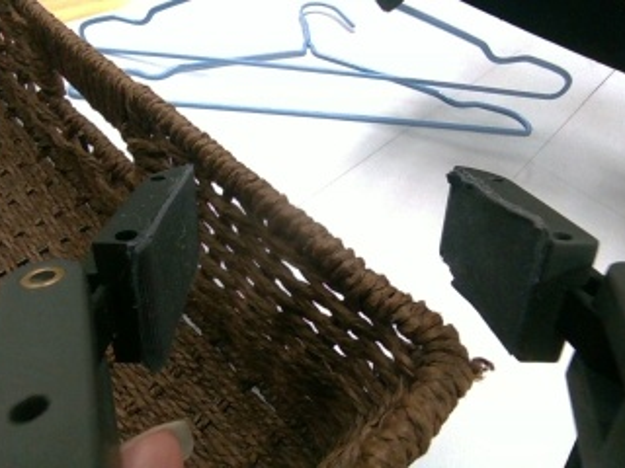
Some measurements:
### Distance between the spot at (x=534, y=433) and the brown wicker basket near (x=272, y=209) please
Estimated: 18.8 cm.

### does the spot at (x=530, y=221) sit further than 20 cm away from the lens
True or false?
False

### Can you tell how far the brown wicker basket near (x=272, y=209) is from the camera?
That's 12.7 cm.

### Along the viewing direction, how far away is the spot at (x=561, y=168)?
36.6 cm or so.

